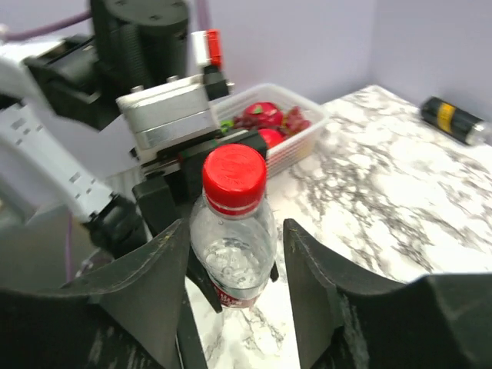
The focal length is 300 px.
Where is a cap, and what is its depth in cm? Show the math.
Pixel: (234, 168)
Edges: (234, 144), (234, 214)
Size in pixels = 214 - 144 = 70 px
True size ~ 3.5 cm
Distance = focal length * true size / size in pixels = 300 * 3.5 / 70 = 15.0 cm
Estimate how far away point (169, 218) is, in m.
0.206
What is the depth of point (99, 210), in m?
0.499
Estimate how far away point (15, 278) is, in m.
0.624
